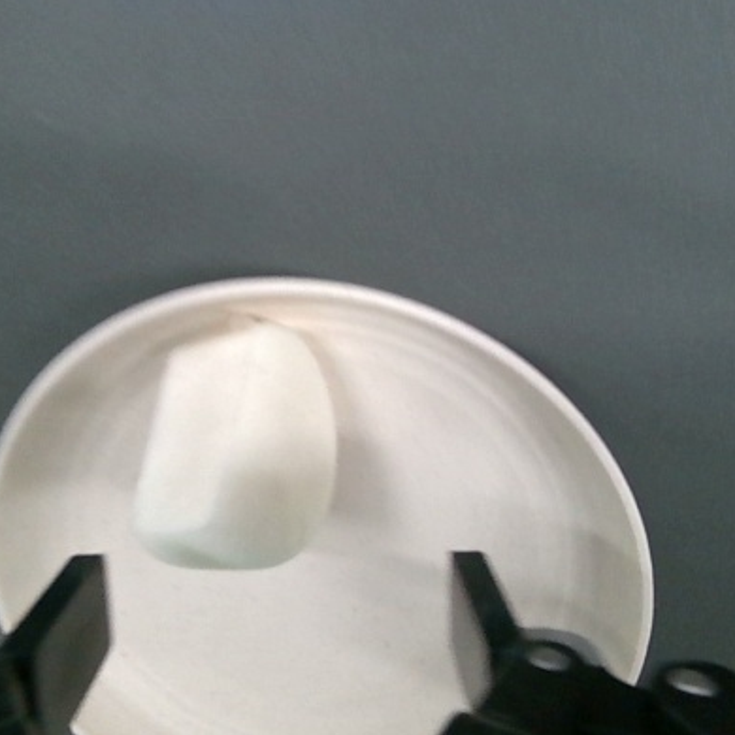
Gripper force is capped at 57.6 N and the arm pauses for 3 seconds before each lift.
> How far forward until the jaws are level with the spot seen at (240, 455), in millimeters? Tell me briefly.
The spot seen at (240, 455): 22 mm.
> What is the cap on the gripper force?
The gripper force is capped at 57.6 N.
> Determine whether the round cream plate seen at (470, 441) is within 100 mm of the end-effector fingertips.
yes
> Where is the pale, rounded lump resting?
On the plate
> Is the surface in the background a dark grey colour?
Yes, the background surface is dark grey.
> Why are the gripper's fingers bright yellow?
The gripper's fingers are black, not yellow.
